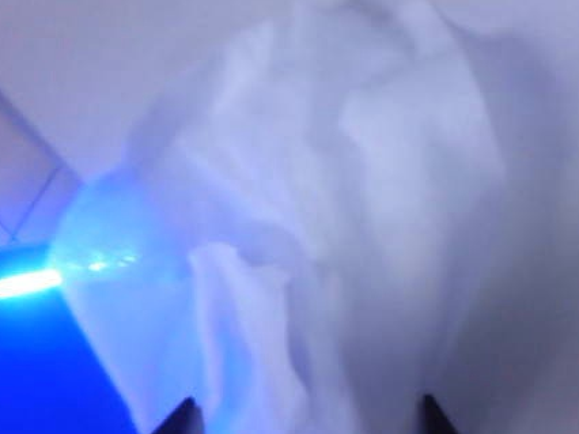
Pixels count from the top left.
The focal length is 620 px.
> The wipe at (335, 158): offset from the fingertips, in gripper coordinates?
right 2 mm, up 21 mm and forward 39 mm
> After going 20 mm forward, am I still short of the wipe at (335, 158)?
yes
